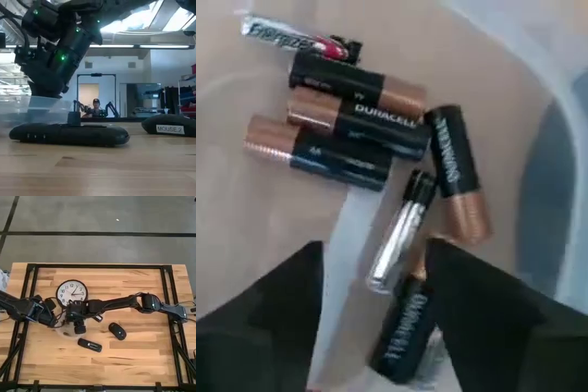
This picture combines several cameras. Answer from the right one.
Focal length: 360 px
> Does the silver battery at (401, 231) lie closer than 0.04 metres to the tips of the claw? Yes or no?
Yes.
